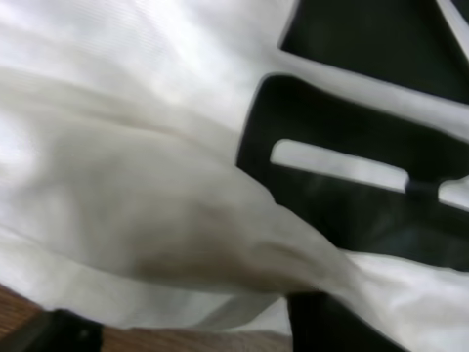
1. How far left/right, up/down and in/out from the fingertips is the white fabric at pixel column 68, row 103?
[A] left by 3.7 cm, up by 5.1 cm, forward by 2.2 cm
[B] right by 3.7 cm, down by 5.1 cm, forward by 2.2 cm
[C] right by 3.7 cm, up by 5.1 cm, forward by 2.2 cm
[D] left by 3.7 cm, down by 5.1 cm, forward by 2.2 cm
[A]
